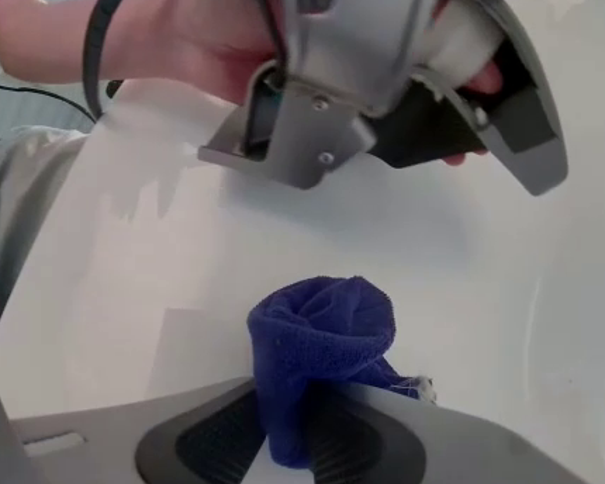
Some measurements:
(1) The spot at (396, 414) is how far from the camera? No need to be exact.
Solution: Roughly 2 in from the viewpoint.
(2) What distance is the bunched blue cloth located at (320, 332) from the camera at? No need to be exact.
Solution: The camera is 3 in from the bunched blue cloth located at (320, 332).
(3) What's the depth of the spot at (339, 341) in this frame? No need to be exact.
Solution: Close to 3 in.
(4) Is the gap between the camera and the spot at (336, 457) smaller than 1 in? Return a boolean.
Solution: False
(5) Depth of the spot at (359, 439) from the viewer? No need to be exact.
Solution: It's roughly 2 in from the lens.
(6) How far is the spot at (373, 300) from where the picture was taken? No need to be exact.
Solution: I'd say 4 in.
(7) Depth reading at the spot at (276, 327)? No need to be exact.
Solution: Depth: 3 in.
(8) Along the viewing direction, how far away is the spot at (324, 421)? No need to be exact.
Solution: 3 in from the camera.
